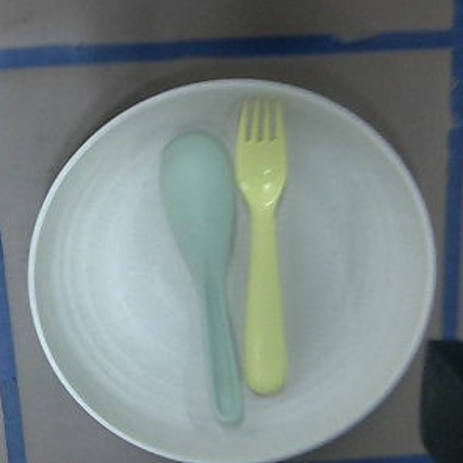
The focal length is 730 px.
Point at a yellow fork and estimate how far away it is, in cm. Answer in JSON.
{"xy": [258, 133], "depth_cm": 36.7}
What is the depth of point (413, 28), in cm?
36.4
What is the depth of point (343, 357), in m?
0.406
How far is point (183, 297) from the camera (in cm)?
39.4
